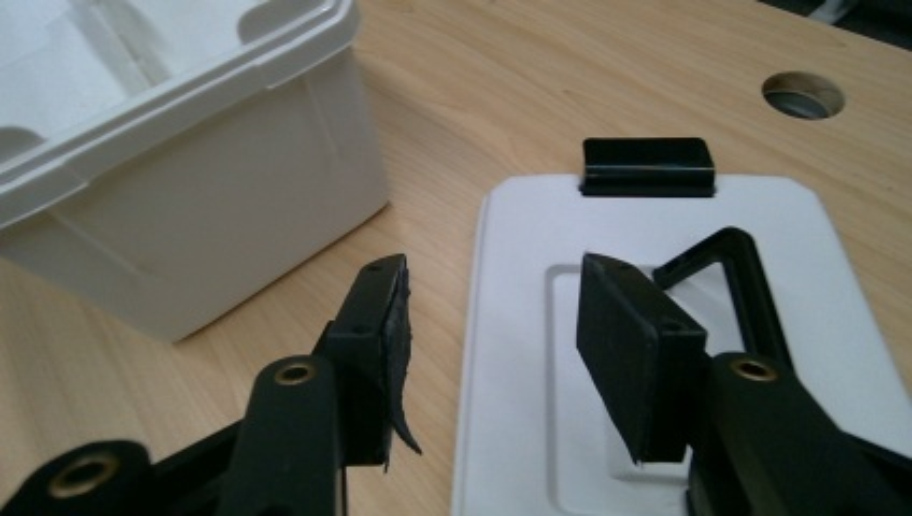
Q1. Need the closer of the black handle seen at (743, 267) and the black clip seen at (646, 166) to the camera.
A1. The black handle.

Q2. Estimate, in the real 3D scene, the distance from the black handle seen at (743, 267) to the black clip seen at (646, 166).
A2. About 8.4 centimeters.

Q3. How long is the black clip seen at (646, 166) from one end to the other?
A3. About 6.5 centimeters.

